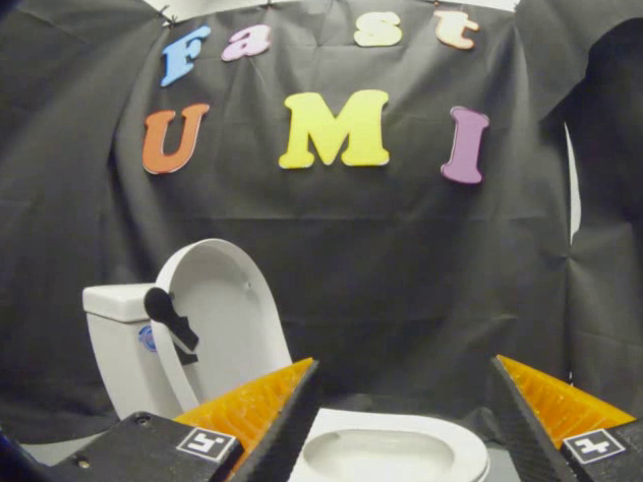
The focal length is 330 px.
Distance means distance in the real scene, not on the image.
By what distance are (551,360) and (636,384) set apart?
0.44 metres

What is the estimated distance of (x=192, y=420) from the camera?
0.326 ft

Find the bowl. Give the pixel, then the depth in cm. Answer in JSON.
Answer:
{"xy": [378, 460], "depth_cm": 49.2}

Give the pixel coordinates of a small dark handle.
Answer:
[169,317]

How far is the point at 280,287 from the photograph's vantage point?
1.21 m

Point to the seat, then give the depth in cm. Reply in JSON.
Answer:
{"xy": [453, 452], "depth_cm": 43.2}

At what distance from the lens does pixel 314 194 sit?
1156mm

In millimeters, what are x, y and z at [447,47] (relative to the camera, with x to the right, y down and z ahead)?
(439, -899, 1020)

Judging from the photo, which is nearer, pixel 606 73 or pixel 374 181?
pixel 606 73

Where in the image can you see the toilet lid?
(222,317)

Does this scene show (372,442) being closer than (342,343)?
Yes

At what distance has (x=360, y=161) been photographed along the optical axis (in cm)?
111.4

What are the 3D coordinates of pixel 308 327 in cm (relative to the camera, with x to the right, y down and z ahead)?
(-6.0, 37.0, 119.6)

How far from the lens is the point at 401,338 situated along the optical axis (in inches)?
44.95

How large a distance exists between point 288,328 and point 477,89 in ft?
4.16

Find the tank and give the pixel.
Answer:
(110,343)

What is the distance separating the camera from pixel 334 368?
1.19 m

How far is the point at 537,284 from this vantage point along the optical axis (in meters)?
0.93

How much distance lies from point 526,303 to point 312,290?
30.33 inches

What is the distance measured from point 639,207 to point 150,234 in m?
1.69

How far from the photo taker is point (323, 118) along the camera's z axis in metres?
1.13

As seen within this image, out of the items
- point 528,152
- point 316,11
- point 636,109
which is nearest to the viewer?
point 636,109
